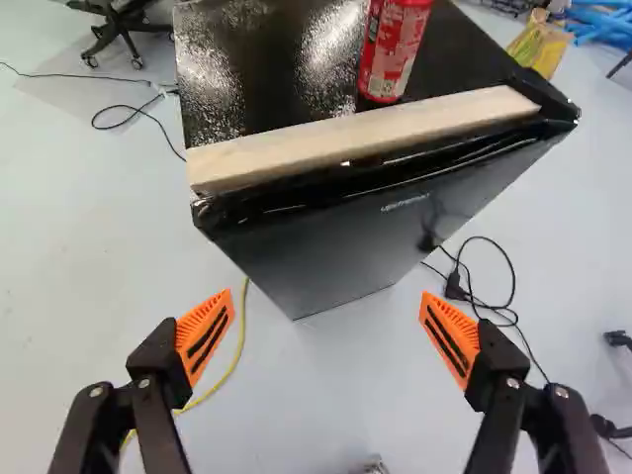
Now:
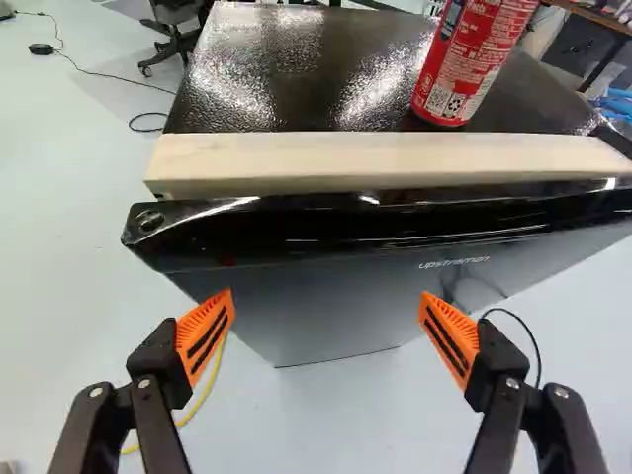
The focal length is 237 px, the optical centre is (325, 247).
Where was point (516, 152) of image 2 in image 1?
[439, 115]
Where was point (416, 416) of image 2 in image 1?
[414, 336]
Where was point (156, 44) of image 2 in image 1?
[93, 28]
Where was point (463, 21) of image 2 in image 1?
[380, 31]
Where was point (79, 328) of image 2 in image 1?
[111, 323]
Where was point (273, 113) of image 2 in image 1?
[256, 115]
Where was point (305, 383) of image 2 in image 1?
[318, 328]
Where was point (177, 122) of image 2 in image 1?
[189, 136]
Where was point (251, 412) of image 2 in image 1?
[279, 358]
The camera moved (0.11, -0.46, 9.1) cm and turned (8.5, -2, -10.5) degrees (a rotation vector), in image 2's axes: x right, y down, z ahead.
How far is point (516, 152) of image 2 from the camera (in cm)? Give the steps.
Match in image 1: (439, 115)
Lens distortion: small
Without the rotation = (439, 115) rotated by (-8.5, 2, 10.5) degrees = (460, 178)
Disparity in x = 460 - 516 = -56 px
Pixels from centre = 460 - 325 = 135 px
Depth = (focal length * move right - pixels from centre * move ahead) / disparity = (237 * 0.11 - 135 * 9.1) / (-56) = (26.07 - 1228.5) / (-56) = -1202.43 / (-56) = 21.5 cm
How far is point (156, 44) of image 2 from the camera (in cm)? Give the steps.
Match in image 1: (93, 28)
Lens distortion: too large to triangulate
Depth: about 179.2 cm
